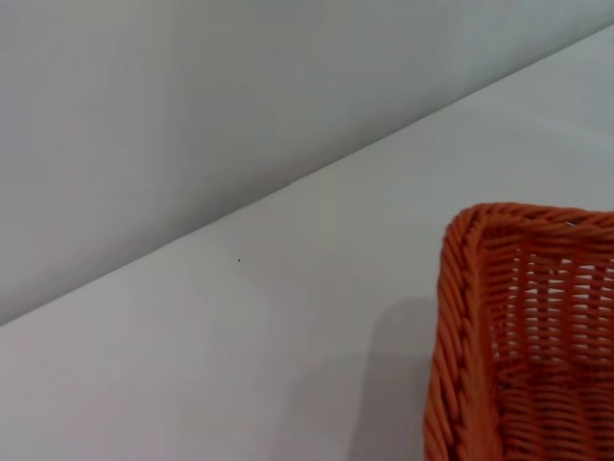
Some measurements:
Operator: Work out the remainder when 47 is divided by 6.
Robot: 5
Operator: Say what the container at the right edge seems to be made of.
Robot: woven wicker or plastic rattan
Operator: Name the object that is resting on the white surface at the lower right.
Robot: an orange-red woven basket
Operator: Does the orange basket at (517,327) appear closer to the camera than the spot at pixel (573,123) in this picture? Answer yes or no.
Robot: Yes
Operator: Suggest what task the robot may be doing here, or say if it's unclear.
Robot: unclear; perhaps approaching a basket
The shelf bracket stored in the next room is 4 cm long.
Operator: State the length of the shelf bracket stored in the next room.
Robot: 4 cm
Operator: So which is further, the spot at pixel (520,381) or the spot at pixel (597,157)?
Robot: The spot at pixel (597,157)
